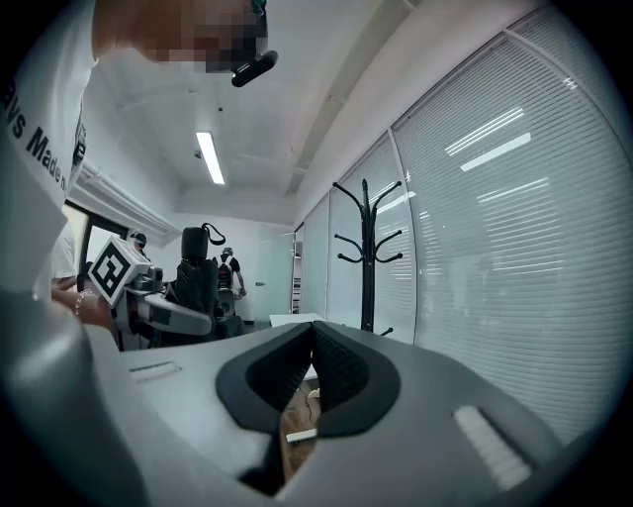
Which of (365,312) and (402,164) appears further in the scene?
(402,164)

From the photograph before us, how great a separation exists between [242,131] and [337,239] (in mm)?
2775

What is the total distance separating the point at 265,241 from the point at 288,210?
3.881 feet

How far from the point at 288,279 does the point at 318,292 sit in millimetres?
1668

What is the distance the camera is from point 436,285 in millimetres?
786

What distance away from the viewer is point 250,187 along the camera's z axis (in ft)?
13.21

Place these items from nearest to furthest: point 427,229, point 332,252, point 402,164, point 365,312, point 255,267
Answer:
point 365,312
point 427,229
point 402,164
point 332,252
point 255,267

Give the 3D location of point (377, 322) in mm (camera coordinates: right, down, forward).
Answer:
(552, 648, 1225)

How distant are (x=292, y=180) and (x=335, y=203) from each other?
7.555 feet

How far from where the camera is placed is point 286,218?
14.212 ft

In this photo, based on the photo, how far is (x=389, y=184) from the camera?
1.23 metres

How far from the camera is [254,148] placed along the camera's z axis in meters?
2.72

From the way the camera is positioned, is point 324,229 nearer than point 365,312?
No

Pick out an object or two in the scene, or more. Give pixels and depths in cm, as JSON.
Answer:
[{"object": "coat rack", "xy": [366, 260], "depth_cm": 74.8}]

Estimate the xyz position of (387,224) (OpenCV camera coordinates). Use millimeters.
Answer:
(624, -234, 1234)

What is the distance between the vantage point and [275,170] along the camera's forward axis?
3.47 m

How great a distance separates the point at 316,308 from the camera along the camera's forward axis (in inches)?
97.60

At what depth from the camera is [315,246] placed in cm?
279.8
